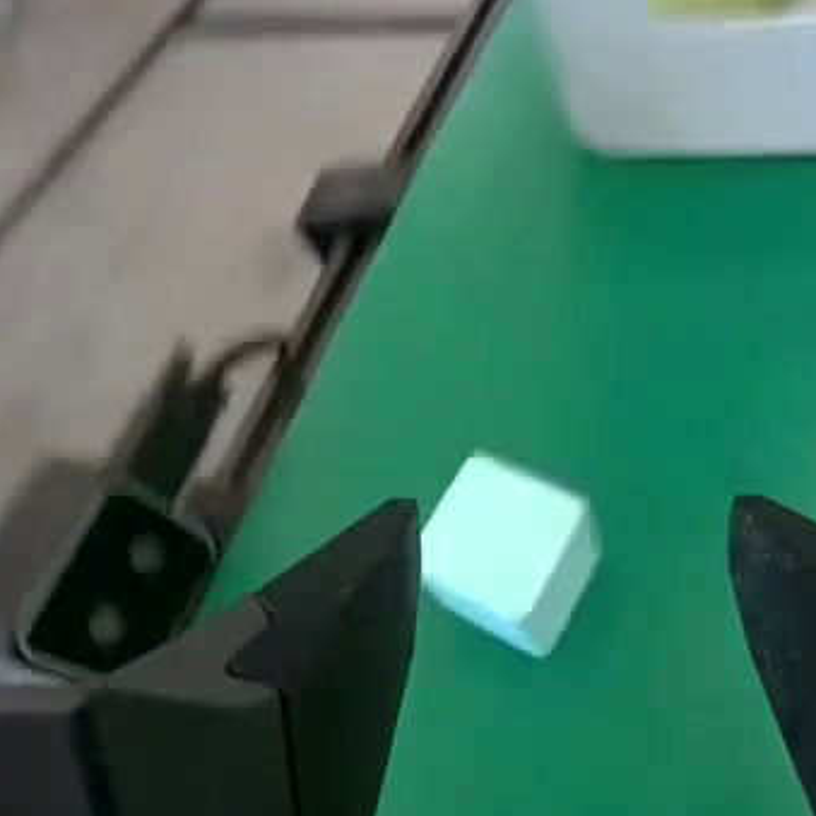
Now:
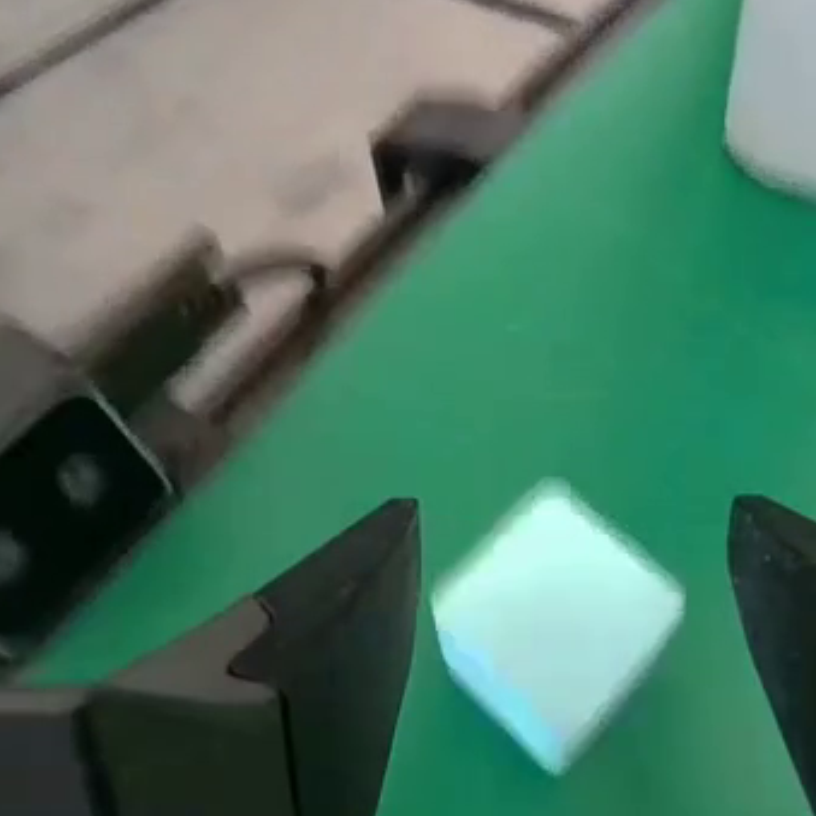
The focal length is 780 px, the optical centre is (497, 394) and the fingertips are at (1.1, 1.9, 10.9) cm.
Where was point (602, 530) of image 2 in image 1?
[520, 474]
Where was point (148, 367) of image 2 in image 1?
[173, 458]
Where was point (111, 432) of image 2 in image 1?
[152, 515]
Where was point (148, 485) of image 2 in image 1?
[195, 545]
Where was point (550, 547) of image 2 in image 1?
[483, 496]
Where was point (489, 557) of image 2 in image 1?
[441, 514]
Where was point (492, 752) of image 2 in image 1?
[488, 652]
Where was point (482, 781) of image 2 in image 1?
[489, 676]
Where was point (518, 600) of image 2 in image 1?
[467, 537]
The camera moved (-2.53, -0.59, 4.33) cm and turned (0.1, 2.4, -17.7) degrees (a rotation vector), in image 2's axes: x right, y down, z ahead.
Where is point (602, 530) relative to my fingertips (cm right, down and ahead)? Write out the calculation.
Match in image 1: (520, 474)
Lens distortion: small
Corrected for the turn = (520, 474) rotated by (-0.1, -2.4, 17.7) degrees = (462, 474)
Shift in x = 462 - 602 = -140 px
Pixels from centre = 462 - 497 = -35 px
Depth = (focal length * move right - pixels from centre * move ahead) / shift = (780 * (-2.53) - (-35) * 4.33) / (-140) = (-1973.4 - (-151.55)) / (-140) = -1821.85 / (-140) = 13.0 cm
Right of the camera = (x - centre x) * depth / focal length = (602 - 497) * 13.0 / 780 = 1.8 cm
Down from the camera = (y - centre y) * depth / focal length = (530 - 394) * 13.0 / 780 = 2.3 cm
From the fingertips = (right, down, depth) - fingertips = (1.8, 2.3, 13.0) - (1.1, 1.9, 10.9) = (0.7, 0.4, 2.1) cm
If I closed now, would that point be between the fingertips? no
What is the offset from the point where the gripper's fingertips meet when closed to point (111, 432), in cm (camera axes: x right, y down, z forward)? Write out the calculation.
Match in image 1: (152, 515)
Lens distortion: small
Corrected for the turn = (152, 515) rotated by (-0.1, -2.4, 17.7) degrees = (91, 401)
Shift in y = 401 - 432 = -31 px
Pixels from centre = 401 - 394 = 7 px
Depth = (focal length * move down - pixels from centre * move ahead) / shift = (780 * (-0.59) - 7 * 4.33) / (-31) = (-460.2 - 30.31) / (-31) = -490.51 / (-31) = 15.8 cm
Right of the camera = (x - centre x) * depth / focal length = (111 - 497) * 15.8 / 780 = -7.8 cm
Down from the camera = (y - centre y) * depth / focal length = (432 - 394) * 15.8 / 780 = 0.8 cm
From the fingertips = (right, down, depth) - fingertips = (-7.8, 0.8, 15.8) - (1.1, 1.9, 10.9) = (-8.9, -1.1, 4.9) cm
If I closed now, would that point be between the fingertips? no
